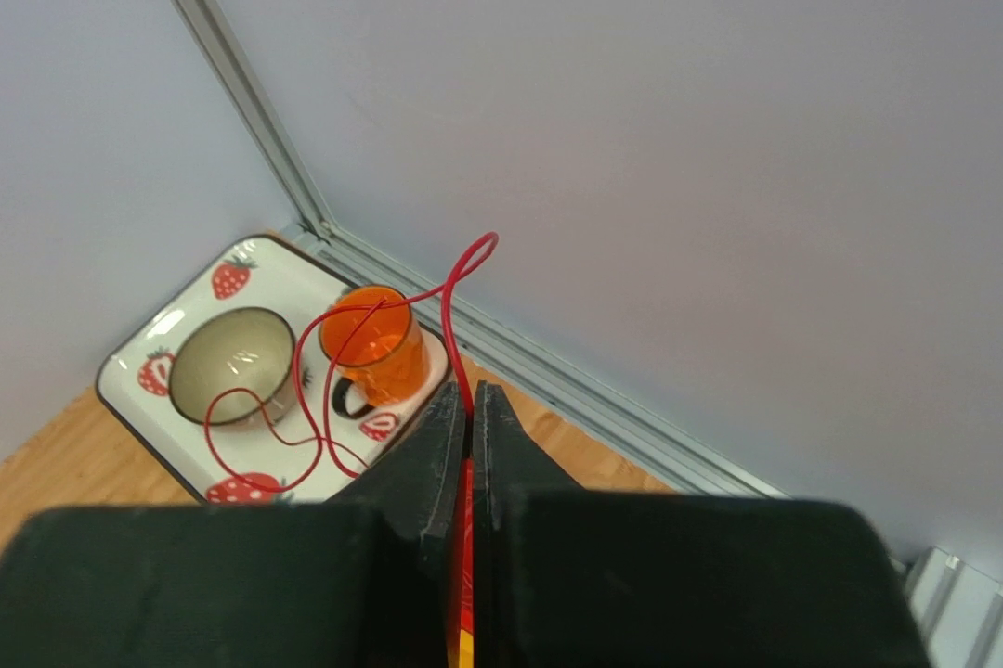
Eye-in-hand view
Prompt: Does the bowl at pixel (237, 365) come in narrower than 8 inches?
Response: Yes.

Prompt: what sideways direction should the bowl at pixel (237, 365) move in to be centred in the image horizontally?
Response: right

